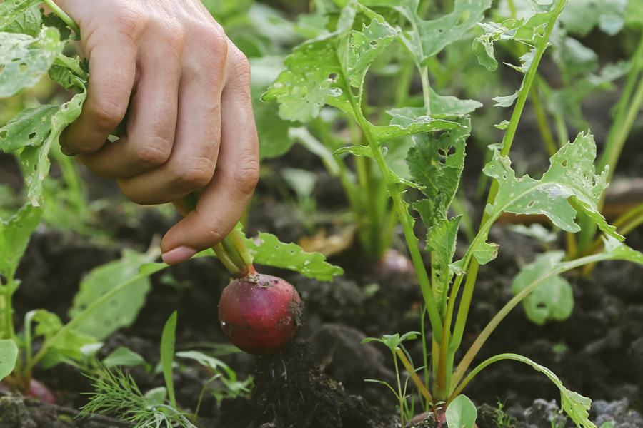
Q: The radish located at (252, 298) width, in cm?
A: The estimated width of the radish located at (252, 298) is 3.7 centimetres.
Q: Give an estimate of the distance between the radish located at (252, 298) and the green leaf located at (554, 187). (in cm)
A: The distance from the radish located at (252, 298) to the green leaf located at (554, 187) is 15.2 centimetres.
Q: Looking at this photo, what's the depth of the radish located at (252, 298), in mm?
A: Relative to the camera, the radish located at (252, 298) sits at a depth of 332 millimetres.
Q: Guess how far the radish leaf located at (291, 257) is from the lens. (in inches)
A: The radish leaf located at (291, 257) lies at roughly 14.0 inches from the camera.
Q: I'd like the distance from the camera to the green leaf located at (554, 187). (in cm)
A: The green leaf located at (554, 187) sits 31.1 centimetres from the camera.
